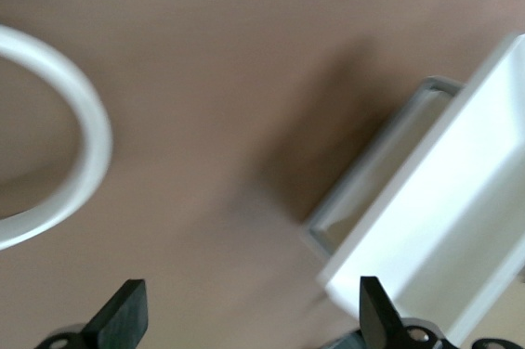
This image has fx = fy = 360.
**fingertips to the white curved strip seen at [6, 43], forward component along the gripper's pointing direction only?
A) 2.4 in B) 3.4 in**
A

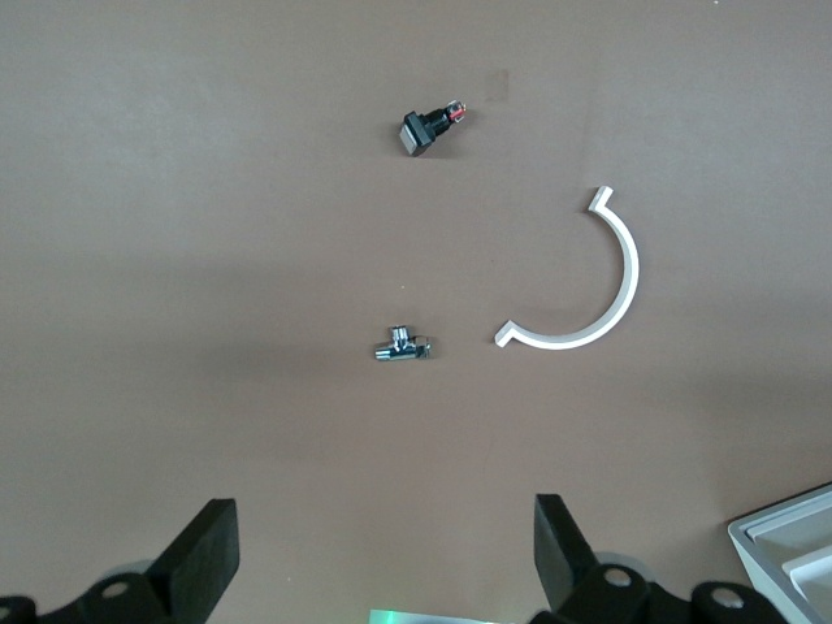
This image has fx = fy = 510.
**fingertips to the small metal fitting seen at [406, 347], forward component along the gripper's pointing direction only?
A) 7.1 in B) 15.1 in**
B

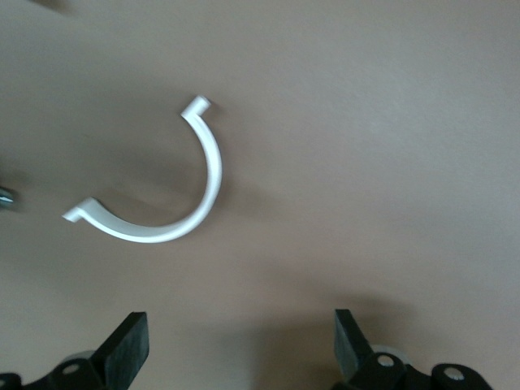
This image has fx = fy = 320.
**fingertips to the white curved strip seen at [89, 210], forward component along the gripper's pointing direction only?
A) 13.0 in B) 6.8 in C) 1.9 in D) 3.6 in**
B

